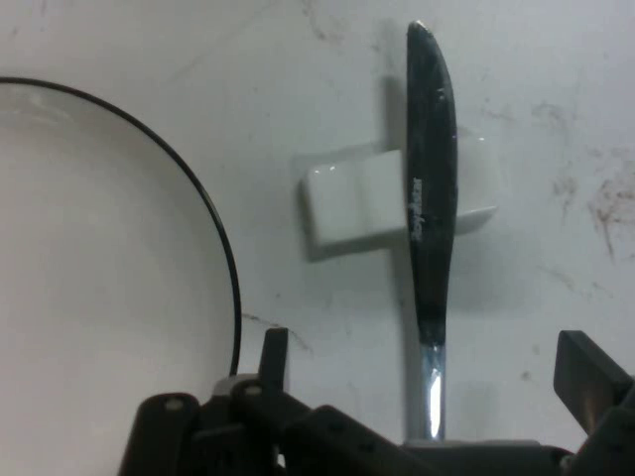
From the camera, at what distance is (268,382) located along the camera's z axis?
5.26 inches

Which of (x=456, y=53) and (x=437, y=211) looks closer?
(x=437, y=211)

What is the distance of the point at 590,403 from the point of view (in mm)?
145

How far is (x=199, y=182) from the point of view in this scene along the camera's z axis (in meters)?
0.234

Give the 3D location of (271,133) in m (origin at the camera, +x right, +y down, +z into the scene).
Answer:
(-0.019, -0.043, 0.246)

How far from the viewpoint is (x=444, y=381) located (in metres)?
0.233

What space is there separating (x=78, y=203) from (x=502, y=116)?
17.4cm

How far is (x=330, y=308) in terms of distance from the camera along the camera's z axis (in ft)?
0.785

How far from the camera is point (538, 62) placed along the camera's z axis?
9.72 inches

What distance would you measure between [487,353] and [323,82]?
127 millimetres

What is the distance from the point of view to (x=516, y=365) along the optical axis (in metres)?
0.237

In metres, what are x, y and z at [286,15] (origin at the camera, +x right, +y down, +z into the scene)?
(-0.013, -0.092, 0.250)

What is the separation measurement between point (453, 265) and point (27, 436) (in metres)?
0.179

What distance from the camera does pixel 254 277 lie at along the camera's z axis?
0.790ft

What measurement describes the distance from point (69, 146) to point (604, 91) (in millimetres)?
217

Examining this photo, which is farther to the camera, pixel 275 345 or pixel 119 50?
pixel 119 50

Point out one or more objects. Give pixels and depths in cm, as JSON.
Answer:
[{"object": "steel table knife", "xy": [429, 198], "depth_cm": 22.4}]

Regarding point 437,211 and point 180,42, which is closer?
point 437,211
